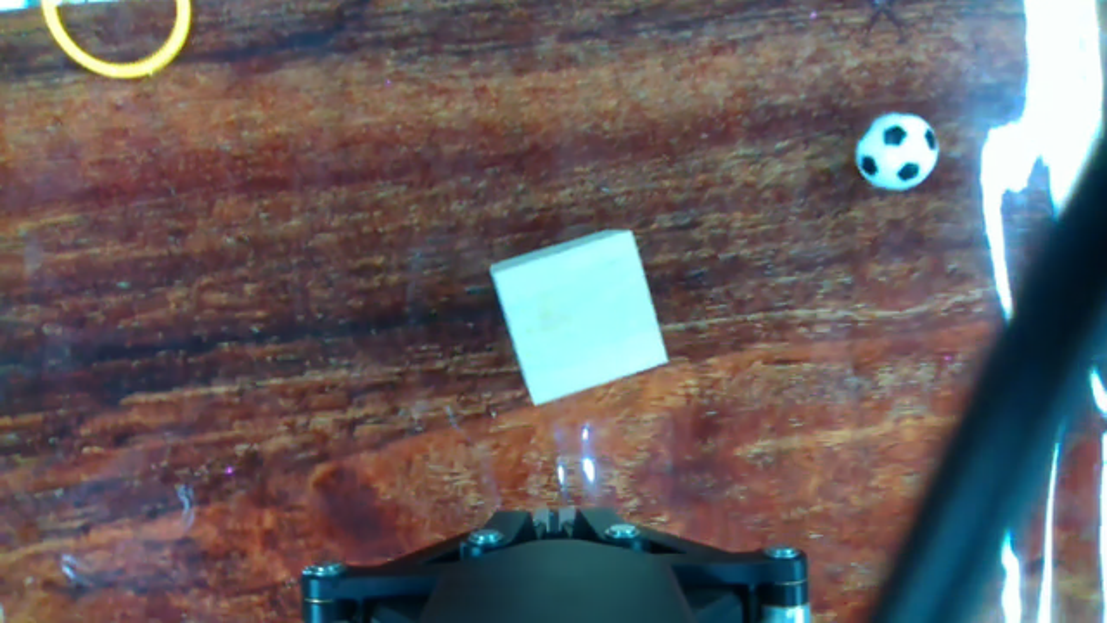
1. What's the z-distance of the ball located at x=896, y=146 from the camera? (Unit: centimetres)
Close to 36.6cm.
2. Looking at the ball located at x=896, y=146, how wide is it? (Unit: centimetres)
The ball located at x=896, y=146: about 3.4cm.
